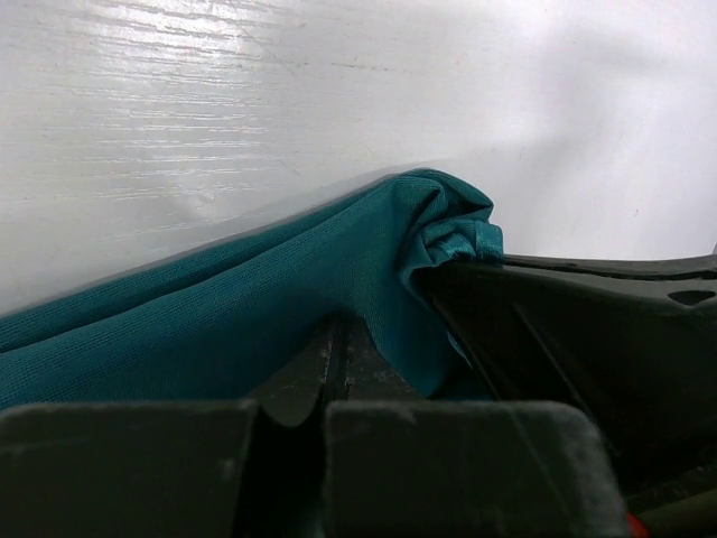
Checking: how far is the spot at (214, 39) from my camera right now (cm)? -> It's 9.7cm away.
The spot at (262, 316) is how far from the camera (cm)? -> 12.6cm from the camera.
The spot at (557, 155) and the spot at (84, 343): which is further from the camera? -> The spot at (557, 155) is further.
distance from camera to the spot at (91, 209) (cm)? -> The depth is 9.4cm.
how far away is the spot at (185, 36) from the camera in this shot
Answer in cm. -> Roughly 9.3cm.
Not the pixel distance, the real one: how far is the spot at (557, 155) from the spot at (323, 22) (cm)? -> Straight line: 14.1cm.
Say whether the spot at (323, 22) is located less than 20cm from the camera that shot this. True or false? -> true
